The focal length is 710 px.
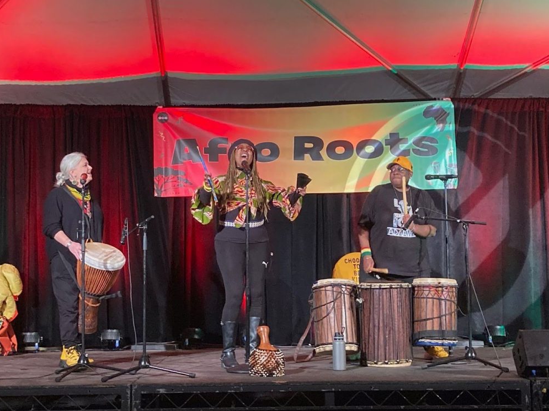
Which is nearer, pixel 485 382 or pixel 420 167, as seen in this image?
pixel 485 382

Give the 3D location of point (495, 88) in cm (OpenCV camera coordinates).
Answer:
(239, -126, 768)

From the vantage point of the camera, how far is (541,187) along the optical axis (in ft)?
25.9

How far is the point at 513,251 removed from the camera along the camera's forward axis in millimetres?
7794

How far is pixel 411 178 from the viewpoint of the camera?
7403mm

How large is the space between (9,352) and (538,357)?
196 inches

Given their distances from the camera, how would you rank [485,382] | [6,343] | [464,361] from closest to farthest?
[485,382]
[464,361]
[6,343]

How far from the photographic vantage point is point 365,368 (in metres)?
5.33

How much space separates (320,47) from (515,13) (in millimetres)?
1798

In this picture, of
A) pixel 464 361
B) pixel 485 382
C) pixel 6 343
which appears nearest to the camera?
pixel 485 382

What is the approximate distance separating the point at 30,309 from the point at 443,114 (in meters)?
4.91

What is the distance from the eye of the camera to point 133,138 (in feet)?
25.9

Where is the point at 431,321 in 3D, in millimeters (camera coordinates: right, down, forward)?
(1229, 911, 5582)

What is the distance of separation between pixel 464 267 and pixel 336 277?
1.38 m

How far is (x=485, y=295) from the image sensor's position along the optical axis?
7.74 metres

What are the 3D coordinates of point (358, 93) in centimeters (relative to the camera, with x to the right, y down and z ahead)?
(91, -121, 761)

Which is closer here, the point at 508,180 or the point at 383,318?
the point at 383,318

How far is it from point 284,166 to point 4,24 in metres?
3.10

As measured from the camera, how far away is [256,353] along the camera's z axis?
4.85 m

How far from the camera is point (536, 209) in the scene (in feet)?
25.8

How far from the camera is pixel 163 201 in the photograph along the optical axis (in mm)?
7882

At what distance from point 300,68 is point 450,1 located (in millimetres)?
1668

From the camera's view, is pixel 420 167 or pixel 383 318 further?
pixel 420 167
